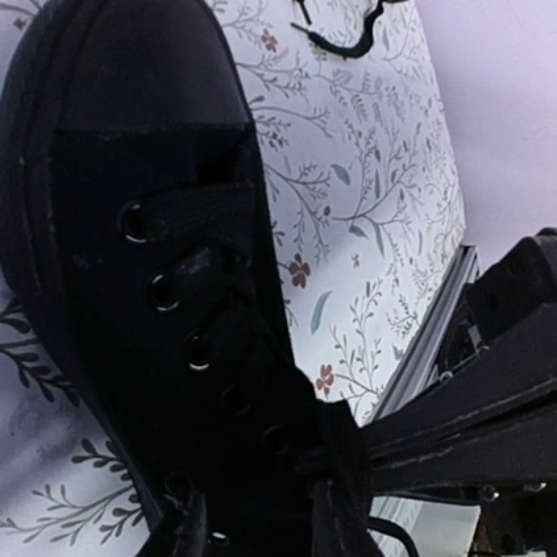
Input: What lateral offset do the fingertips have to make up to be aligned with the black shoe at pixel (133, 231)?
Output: It's 27 mm left.
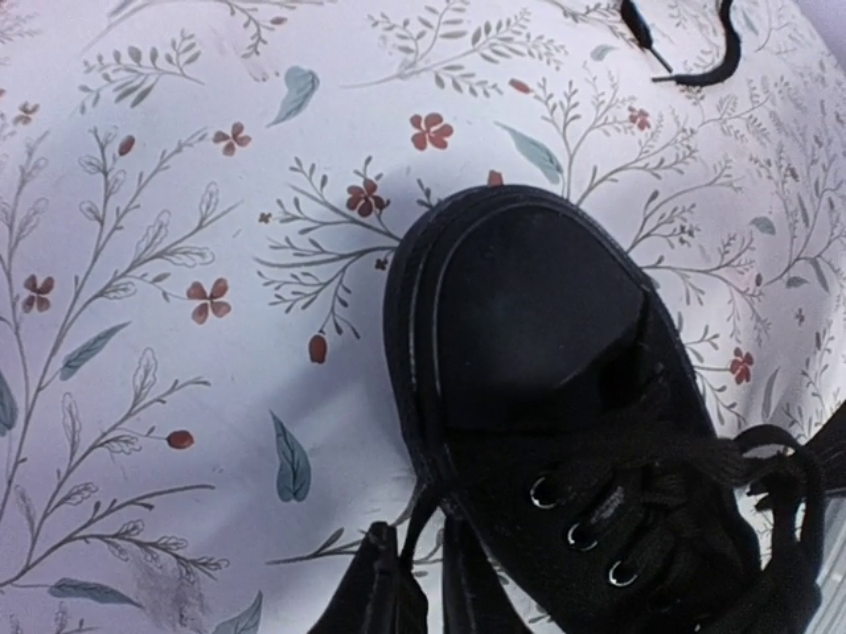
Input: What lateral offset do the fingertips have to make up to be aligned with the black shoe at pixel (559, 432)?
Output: It's 31 mm right.
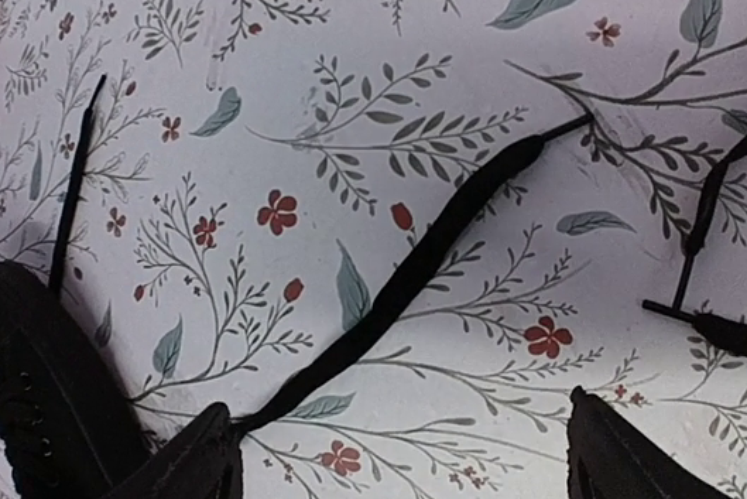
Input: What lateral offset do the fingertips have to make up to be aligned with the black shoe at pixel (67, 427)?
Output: It's 149 mm left.
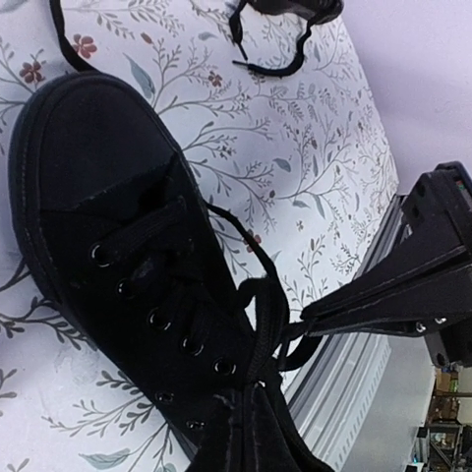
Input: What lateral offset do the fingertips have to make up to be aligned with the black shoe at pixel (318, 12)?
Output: It's 91 mm right.
